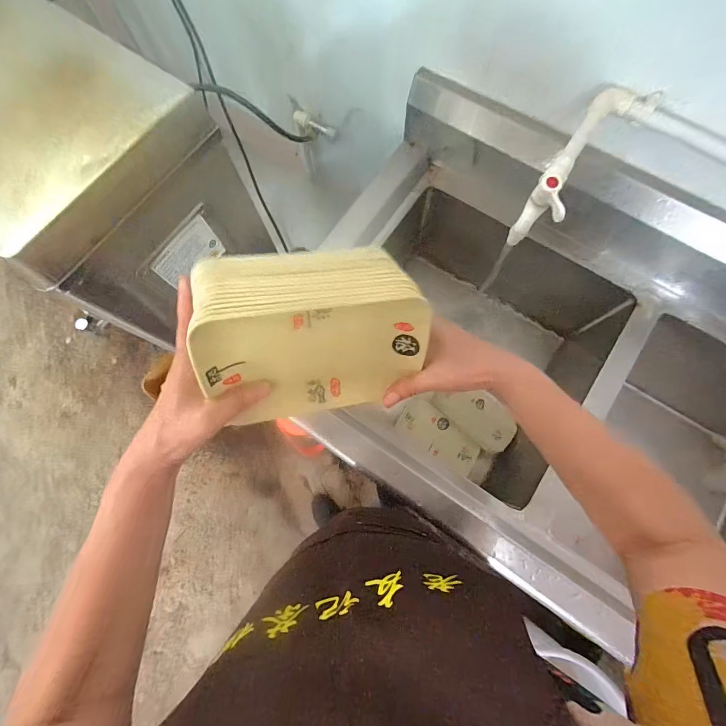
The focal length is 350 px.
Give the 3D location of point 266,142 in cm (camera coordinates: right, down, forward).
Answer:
(-31.0, -70.5, 112.4)

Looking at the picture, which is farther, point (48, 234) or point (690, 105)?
point (690, 105)

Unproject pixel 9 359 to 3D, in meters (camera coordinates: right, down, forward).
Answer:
(-1.472, -0.015, 1.460)

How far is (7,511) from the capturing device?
4.225 feet

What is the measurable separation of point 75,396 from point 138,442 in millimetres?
1476

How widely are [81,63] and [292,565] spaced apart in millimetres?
629

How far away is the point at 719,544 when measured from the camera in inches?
10.31

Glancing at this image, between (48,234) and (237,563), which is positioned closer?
(48,234)

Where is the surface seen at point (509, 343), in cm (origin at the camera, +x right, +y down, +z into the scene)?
(34.2, -4.6, 82.1)

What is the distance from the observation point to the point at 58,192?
34.7cm

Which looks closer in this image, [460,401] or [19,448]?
[460,401]

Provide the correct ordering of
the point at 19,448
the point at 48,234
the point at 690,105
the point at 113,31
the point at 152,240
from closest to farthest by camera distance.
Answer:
the point at 48,234 → the point at 152,240 → the point at 690,105 → the point at 113,31 → the point at 19,448

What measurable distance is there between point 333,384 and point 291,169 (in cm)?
110.5

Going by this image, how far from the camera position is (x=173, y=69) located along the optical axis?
118.5 centimetres

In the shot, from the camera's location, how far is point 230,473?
1.329 m

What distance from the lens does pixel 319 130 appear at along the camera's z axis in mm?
844

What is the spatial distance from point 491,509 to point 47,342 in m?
1.828

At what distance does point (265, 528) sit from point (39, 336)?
1.233m

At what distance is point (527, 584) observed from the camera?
1.668 ft

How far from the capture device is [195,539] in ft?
4.137

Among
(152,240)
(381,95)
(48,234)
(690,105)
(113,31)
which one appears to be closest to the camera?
(48,234)

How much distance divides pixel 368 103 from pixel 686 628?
95.3 centimetres

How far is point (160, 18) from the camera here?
108.1 centimetres
